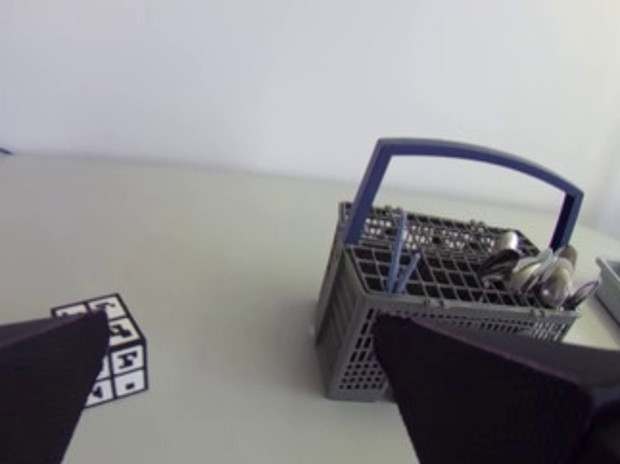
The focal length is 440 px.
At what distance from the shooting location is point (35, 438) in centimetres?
6.5

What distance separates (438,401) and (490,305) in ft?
0.844

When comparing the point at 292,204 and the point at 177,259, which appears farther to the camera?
the point at 292,204

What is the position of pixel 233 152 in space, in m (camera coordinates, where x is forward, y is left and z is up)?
(0.729, 0.130, 0.137)

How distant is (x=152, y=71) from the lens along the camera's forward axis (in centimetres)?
63.3

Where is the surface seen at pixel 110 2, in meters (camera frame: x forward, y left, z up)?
(0.559, 0.300, 0.361)

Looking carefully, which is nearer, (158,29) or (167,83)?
(158,29)

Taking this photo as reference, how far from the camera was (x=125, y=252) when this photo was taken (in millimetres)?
478

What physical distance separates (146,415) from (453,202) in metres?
0.689

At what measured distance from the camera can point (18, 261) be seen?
412 mm

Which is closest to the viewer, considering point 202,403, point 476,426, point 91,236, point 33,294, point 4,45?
point 476,426

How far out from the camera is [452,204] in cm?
81.0

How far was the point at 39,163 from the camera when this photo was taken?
2.051 ft

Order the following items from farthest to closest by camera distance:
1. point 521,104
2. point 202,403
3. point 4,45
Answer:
point 521,104, point 4,45, point 202,403

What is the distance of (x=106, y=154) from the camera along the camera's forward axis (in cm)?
68.6

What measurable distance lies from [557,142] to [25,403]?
3.283 ft

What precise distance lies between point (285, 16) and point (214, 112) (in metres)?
0.198

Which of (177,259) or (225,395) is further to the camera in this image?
(177,259)

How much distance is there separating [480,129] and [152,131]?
60.9 cm

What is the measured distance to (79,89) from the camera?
2.033ft

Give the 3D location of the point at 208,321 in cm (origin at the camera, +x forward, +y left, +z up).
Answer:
(41.4, 9.8, -8.9)

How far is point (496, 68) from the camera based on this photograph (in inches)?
28.65

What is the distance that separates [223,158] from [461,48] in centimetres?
47.2
